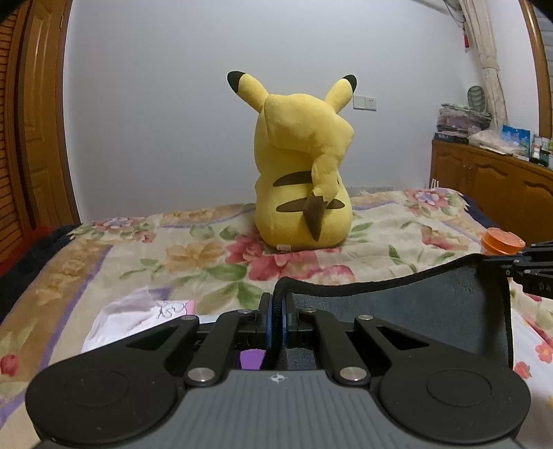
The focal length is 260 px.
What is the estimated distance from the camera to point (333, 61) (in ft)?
4.151

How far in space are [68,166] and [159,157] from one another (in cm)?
67.6

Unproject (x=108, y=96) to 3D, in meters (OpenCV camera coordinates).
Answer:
(-1.042, -0.863, 1.118)

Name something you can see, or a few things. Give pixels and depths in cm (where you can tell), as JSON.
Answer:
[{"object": "yellow Pikachu plush", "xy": [301, 172], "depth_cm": 52.8}, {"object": "floral bedspread", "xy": [194, 255], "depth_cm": 56.7}, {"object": "wooden cabinet", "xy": [501, 186]}, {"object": "tissue box", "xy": [145, 318], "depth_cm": 24.9}, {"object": "towel", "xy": [408, 314], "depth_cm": 19.1}]

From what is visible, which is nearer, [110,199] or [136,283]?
[136,283]

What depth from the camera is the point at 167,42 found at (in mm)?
1056

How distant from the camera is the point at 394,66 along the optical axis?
129.8cm

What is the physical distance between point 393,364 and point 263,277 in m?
0.429

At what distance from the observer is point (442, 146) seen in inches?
57.09

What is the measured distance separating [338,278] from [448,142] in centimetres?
156.6

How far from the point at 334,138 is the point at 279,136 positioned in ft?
0.356

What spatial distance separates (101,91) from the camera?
42.86 inches

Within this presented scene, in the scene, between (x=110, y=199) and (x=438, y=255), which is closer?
(x=438, y=255)

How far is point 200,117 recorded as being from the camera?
1305 mm

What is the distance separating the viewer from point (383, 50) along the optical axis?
1.247 meters

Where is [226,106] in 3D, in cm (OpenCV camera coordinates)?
(-30.3, -75.7, 130.2)

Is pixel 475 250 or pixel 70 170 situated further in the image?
pixel 70 170

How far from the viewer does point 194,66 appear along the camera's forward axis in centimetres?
116.3
